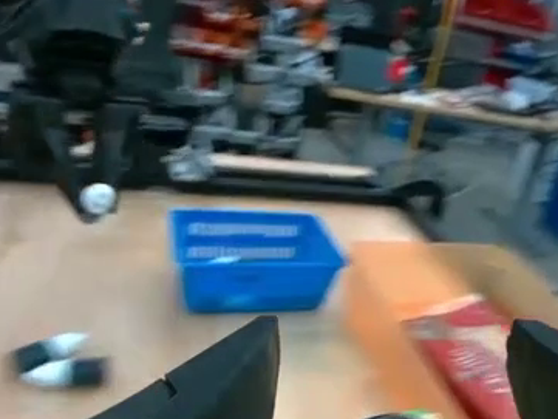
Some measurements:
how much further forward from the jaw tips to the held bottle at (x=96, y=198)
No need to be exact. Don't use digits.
two hundred twenty-one millimetres
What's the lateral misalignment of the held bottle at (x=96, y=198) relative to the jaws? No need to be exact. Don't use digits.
one hundred seventy-three millimetres left
